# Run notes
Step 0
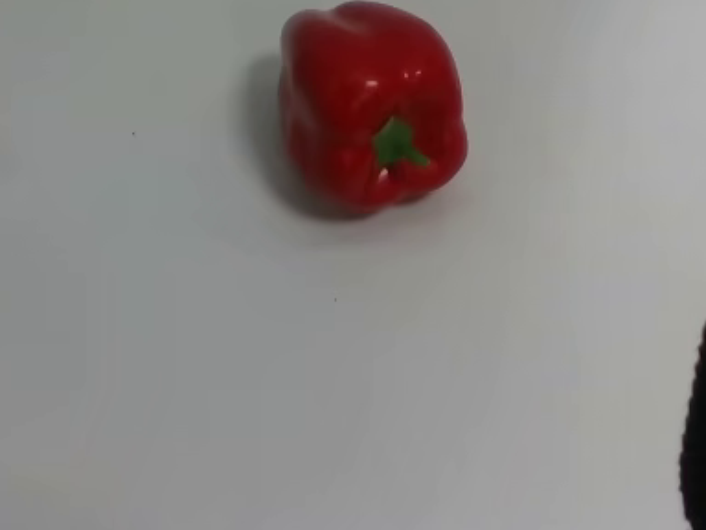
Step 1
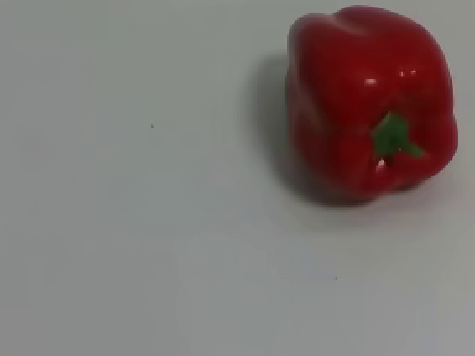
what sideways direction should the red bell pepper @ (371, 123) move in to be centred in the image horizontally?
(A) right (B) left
B
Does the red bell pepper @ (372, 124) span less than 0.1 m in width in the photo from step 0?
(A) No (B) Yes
B
